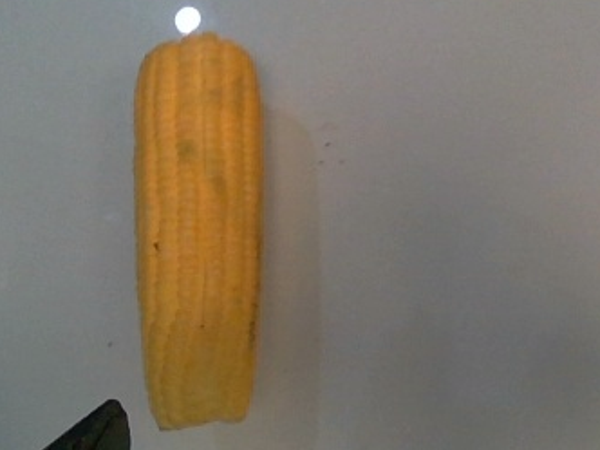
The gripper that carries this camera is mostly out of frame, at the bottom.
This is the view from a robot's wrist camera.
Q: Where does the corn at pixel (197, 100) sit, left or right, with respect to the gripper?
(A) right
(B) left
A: B
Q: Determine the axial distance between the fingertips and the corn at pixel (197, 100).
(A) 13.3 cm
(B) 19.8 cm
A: B
